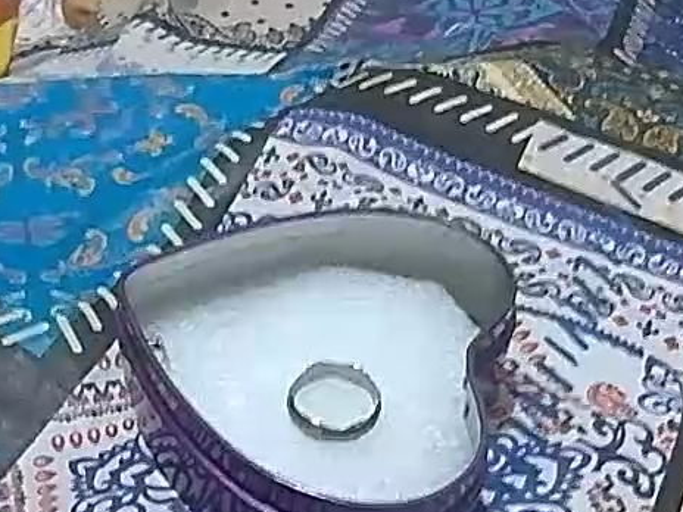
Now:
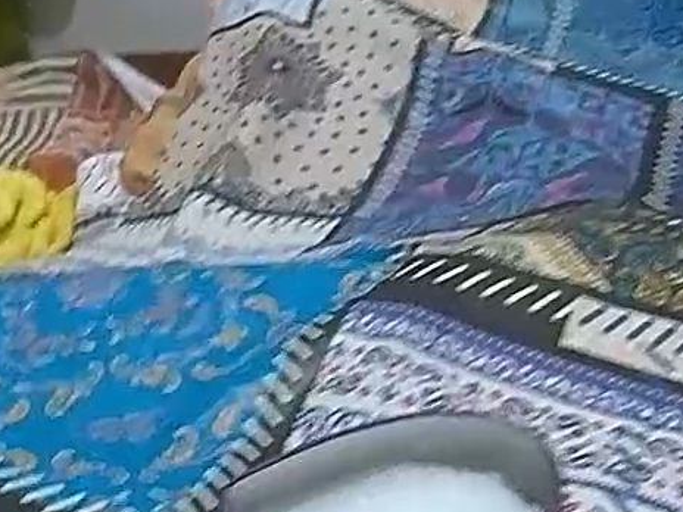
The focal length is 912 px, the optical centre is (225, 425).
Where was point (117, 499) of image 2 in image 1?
[11, 298]
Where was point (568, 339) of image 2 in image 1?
[527, 162]
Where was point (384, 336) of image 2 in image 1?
[322, 143]
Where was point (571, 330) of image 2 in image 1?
[530, 154]
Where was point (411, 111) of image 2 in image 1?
out of view
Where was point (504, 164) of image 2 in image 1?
[465, 10]
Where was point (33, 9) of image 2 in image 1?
out of view
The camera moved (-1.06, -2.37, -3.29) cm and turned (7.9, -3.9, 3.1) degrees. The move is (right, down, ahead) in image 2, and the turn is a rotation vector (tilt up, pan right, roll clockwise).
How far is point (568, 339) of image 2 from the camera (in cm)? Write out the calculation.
In image 1: (527, 162)
Lens distortion: too large to triangulate
Depth by eye ≈ 33.4 cm
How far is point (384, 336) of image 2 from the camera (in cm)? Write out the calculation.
In image 1: (322, 143)
Lens distortion: too large to triangulate
Depth by eye ≈ 34.9 cm
